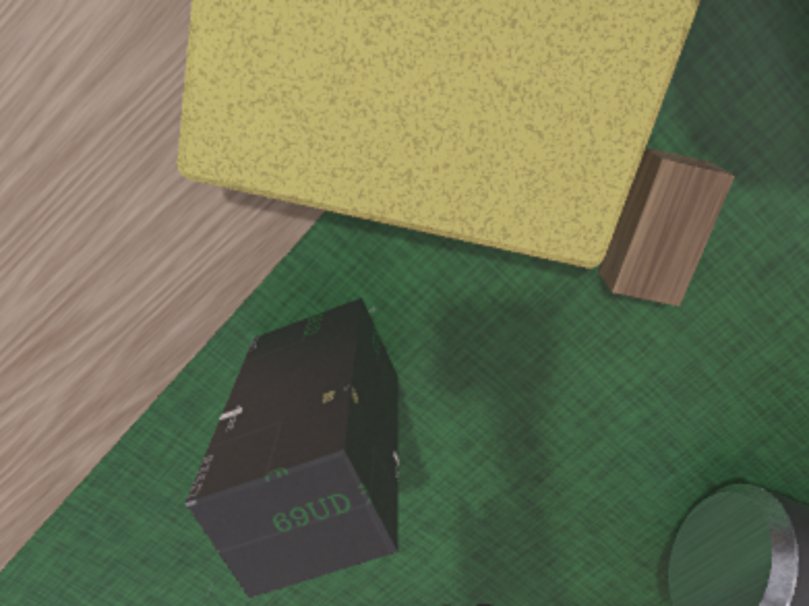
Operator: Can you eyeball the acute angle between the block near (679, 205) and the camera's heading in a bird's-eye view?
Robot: 13 degrees
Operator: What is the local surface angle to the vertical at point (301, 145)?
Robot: 90 degrees
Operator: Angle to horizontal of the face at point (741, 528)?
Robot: 90 degrees
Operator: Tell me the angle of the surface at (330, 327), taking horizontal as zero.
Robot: 90 degrees
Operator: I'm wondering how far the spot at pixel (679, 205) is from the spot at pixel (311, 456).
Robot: 11 cm
